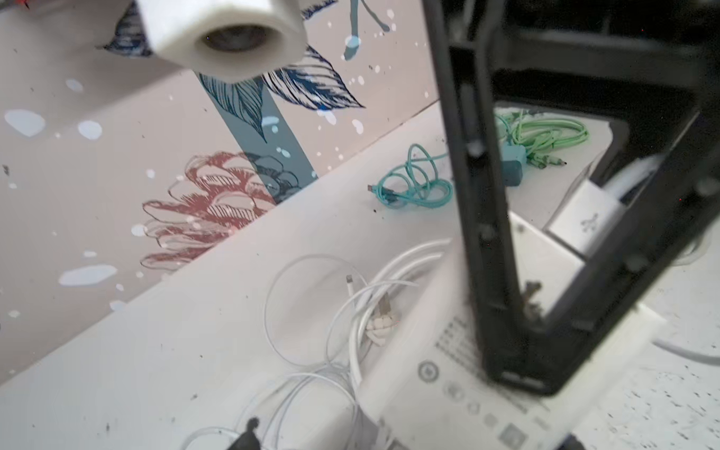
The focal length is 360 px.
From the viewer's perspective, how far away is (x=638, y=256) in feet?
0.182

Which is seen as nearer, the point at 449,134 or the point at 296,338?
the point at 449,134

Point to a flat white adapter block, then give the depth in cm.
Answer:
(476, 414), 7.7 cm

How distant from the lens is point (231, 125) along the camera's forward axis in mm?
600

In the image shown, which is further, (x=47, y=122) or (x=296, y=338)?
(x=47, y=122)

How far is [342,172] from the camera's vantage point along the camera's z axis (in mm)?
622

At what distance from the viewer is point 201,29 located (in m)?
0.087

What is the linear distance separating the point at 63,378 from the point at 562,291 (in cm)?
60.9

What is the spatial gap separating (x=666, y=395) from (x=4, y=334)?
30.32 inches

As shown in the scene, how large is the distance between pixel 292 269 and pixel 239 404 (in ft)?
0.540

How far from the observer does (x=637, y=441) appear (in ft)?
0.633

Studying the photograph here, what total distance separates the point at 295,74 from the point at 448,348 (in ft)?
2.009

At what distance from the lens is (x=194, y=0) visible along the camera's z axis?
8.4 centimetres

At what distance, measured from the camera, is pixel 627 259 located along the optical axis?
56mm

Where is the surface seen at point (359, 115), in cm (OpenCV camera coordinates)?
(0.4, -19.1, 68.7)

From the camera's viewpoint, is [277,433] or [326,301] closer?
[277,433]

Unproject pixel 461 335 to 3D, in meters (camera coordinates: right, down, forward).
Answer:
(0.023, 0.023, 0.076)

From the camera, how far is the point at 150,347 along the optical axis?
46.1 centimetres
